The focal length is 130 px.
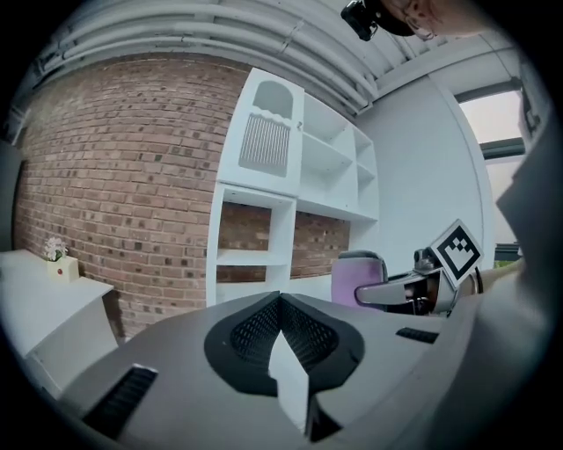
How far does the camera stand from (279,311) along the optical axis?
98mm

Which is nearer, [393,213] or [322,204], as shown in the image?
[322,204]

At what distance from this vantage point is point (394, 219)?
91.4cm

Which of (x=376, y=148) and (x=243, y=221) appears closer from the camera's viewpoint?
(x=243, y=221)

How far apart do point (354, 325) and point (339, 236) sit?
1.131 metres

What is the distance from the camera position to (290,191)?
491mm

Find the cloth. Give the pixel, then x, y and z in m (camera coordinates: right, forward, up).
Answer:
(356, 278), at (0.120, 0.188, -0.086)

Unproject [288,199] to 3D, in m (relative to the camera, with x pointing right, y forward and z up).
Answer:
(0.024, 0.503, 0.099)

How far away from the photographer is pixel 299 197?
0.522 metres

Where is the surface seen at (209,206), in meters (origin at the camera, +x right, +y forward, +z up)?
(-0.381, 0.651, 0.095)

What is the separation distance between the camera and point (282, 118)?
47.9cm

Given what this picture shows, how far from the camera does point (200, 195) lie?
2.059 ft

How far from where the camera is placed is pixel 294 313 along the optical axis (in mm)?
83

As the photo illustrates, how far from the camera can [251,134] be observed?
433 mm

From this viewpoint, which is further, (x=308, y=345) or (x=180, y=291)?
(x=180, y=291)

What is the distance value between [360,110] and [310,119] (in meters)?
0.943

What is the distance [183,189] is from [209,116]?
0.492 m

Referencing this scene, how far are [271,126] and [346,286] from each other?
595 mm
